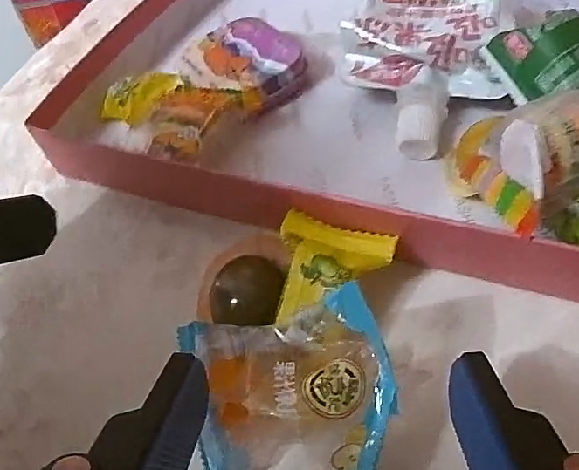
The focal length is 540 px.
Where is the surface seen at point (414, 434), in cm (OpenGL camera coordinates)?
(3.3, -5.4, -13.4)

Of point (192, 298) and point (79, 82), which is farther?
point (79, 82)

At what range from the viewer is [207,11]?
11.59 inches

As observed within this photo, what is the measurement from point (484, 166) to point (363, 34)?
8.0cm

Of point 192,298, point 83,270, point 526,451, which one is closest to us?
point 526,451

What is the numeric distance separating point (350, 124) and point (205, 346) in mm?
111

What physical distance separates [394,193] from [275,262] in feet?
0.160

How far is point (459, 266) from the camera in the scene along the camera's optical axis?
153mm

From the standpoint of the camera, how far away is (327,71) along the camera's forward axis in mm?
233

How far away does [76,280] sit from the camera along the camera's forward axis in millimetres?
196

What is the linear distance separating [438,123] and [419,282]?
0.199 ft

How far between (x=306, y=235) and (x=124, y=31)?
17.2 centimetres

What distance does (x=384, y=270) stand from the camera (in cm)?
16.6

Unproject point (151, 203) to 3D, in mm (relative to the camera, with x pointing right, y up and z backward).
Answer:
(-55, 12, -209)

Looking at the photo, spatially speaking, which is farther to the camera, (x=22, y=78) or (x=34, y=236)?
(x=22, y=78)

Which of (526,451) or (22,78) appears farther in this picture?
(22,78)

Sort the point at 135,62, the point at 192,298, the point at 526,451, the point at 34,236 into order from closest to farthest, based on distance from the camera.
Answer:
the point at 526,451 → the point at 34,236 → the point at 192,298 → the point at 135,62

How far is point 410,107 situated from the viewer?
0.186 meters

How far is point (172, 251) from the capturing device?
19.3 cm

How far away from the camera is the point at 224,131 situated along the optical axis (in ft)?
0.666

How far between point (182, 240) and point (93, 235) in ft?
0.142

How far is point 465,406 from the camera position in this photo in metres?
0.099

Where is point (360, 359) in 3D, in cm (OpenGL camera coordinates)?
(1.7, -3.0, -12.5)
